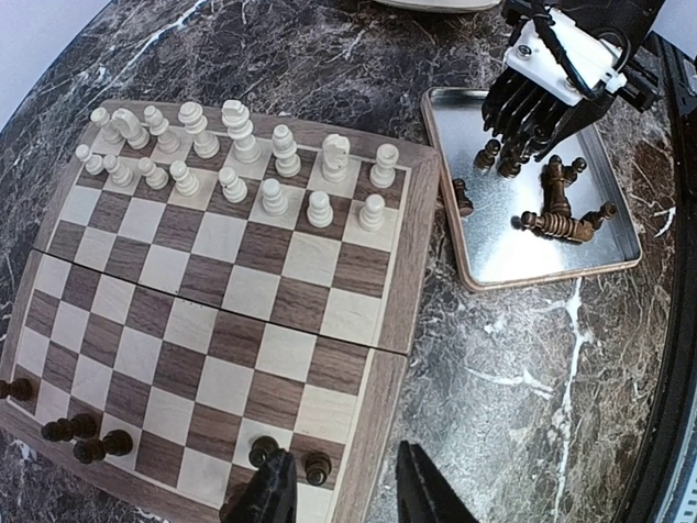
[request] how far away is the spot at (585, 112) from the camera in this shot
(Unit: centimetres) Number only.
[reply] 18.4
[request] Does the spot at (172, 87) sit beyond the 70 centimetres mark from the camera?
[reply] No
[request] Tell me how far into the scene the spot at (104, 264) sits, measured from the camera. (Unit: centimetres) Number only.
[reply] 22.1
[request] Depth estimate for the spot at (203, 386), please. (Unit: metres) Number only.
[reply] 0.204
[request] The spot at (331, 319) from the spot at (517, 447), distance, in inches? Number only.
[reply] 6.3
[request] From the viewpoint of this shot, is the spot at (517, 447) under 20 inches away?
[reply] Yes
